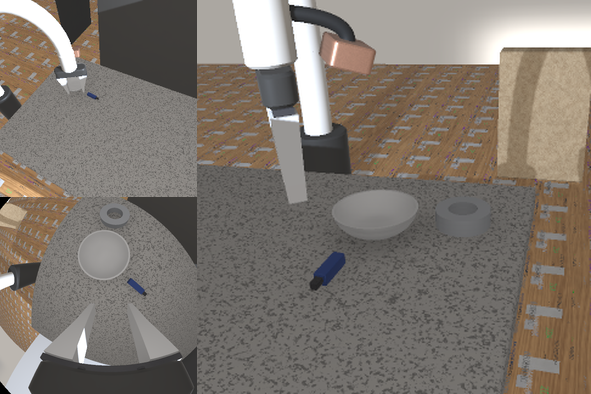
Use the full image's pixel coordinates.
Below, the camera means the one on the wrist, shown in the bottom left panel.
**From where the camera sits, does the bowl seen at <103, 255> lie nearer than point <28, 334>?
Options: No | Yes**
Yes

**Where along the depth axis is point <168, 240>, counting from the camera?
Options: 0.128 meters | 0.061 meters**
0.128 meters

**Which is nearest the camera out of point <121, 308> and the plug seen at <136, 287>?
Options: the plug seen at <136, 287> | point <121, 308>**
the plug seen at <136, 287>

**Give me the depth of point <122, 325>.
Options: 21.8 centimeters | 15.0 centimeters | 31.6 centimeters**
21.8 centimeters

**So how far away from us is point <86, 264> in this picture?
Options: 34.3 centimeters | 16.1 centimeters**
16.1 centimeters

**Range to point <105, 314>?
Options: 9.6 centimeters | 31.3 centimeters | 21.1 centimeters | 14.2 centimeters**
21.1 centimeters

